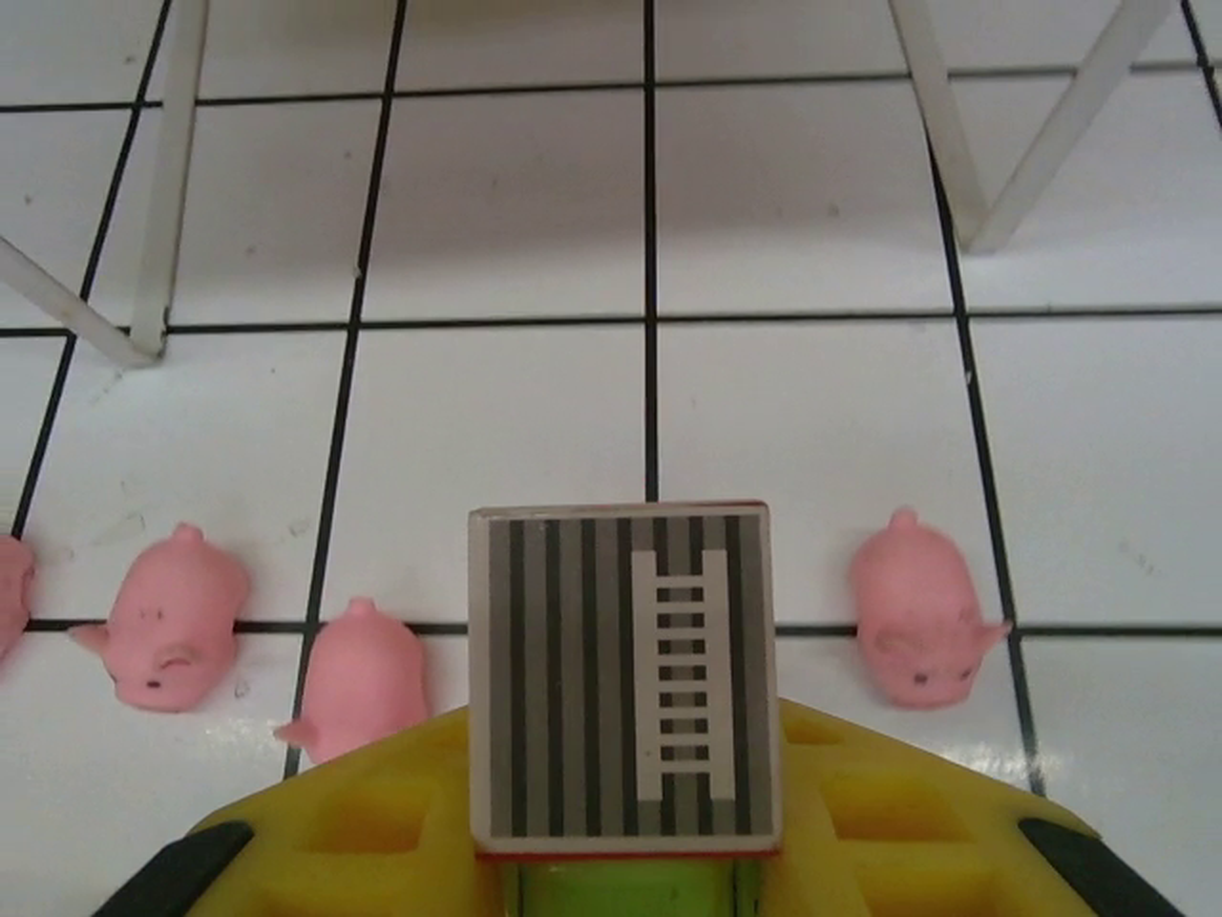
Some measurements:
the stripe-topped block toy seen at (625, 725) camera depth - 6 cm
